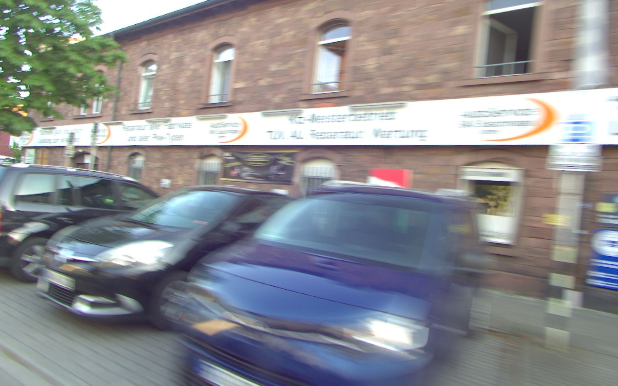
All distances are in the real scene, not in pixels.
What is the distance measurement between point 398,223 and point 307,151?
5.14 m

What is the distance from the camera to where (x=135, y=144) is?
1522 cm

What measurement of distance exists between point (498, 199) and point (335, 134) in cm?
1733

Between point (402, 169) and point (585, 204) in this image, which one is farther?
point (402, 169)

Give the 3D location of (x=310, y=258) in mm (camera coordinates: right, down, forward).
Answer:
(9, 455, 2679)

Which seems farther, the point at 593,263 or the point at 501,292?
the point at 501,292

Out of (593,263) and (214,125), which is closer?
(593,263)

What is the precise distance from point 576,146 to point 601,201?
3001mm

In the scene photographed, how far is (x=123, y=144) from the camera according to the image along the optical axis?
51.5 feet

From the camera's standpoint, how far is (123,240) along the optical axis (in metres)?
3.78

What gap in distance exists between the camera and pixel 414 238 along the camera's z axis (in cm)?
474

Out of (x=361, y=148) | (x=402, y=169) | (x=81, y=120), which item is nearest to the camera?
(x=402, y=169)

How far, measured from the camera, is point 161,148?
47.8 ft

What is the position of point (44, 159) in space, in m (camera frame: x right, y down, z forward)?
(-14.32, -1.72, 19.98)

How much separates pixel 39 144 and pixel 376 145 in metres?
19.6

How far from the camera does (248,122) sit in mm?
11930

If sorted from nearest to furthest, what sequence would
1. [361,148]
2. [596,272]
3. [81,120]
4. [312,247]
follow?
[312,247]
[596,272]
[361,148]
[81,120]

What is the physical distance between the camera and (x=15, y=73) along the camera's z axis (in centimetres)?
861

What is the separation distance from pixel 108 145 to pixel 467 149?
574 inches

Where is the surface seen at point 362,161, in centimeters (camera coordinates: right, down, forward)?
(138, -77, 987)

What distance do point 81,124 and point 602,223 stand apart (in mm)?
20230

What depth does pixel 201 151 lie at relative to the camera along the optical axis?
519 inches

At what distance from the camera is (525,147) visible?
312 inches
